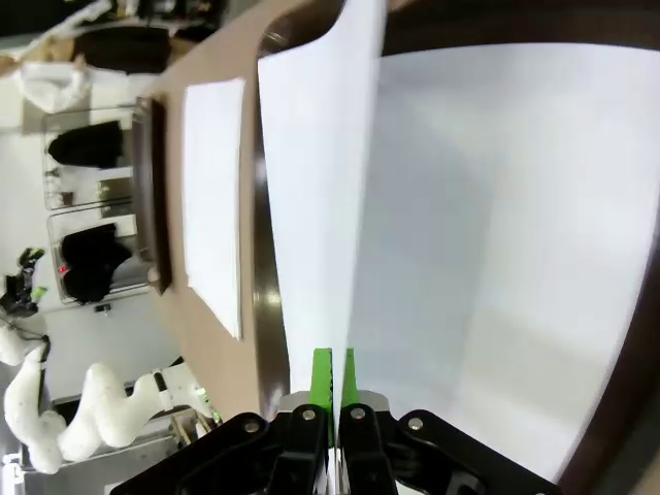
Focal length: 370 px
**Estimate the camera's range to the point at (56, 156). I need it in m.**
2.967 metres

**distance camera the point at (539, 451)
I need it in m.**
0.140 metres

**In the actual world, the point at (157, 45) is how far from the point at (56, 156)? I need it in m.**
2.173 metres

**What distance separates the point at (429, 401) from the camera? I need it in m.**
0.195 metres

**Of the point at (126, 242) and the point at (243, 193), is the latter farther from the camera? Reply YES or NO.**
NO

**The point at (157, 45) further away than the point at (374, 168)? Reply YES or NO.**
YES

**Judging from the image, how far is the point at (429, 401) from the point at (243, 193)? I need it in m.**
0.263 metres

